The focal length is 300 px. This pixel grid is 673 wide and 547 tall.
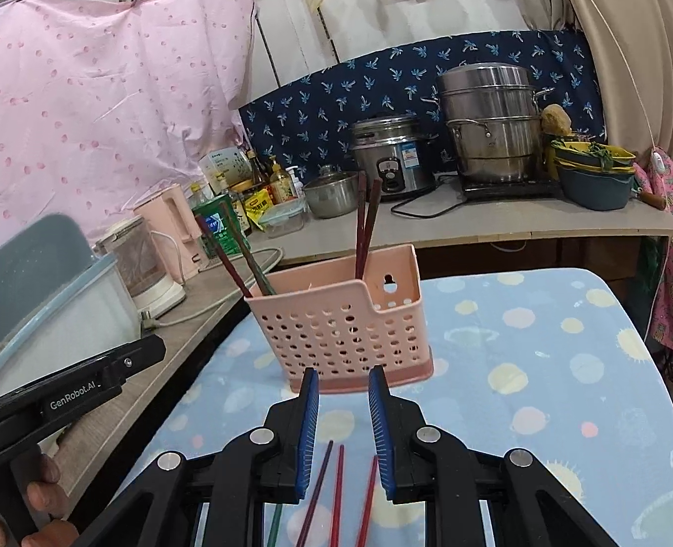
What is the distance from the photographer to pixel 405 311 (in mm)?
298

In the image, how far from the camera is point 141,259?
629 millimetres

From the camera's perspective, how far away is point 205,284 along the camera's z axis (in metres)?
0.670

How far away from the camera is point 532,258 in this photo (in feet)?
2.099

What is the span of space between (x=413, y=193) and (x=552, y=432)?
784mm

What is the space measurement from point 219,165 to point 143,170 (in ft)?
1.248

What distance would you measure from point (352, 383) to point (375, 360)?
4.6 cm

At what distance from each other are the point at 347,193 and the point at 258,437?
88.9 cm

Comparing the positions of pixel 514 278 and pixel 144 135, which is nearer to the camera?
pixel 514 278

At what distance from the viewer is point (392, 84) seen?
0.950 metres

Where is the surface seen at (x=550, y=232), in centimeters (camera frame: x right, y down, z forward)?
(42.9, -9.3, 50.4)

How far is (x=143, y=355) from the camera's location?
156 mm

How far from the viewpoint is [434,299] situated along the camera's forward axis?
470mm

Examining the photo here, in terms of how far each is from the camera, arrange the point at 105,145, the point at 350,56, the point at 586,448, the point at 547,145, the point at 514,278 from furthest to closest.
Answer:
the point at 350,56, the point at 547,145, the point at 105,145, the point at 514,278, the point at 586,448

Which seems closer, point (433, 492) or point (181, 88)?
point (433, 492)

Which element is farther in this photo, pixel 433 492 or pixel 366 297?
pixel 366 297

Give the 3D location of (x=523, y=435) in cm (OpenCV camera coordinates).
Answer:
(17.8, 14.9, 22.1)

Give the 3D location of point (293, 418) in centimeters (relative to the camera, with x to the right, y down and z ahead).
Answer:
(-1.3, 4.3, 8.3)

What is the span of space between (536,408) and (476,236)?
396 mm

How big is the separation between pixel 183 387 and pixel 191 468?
0.477 meters

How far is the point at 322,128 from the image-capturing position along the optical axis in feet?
3.734

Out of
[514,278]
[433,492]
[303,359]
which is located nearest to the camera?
[433,492]

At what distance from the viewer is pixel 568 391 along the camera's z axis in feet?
0.776
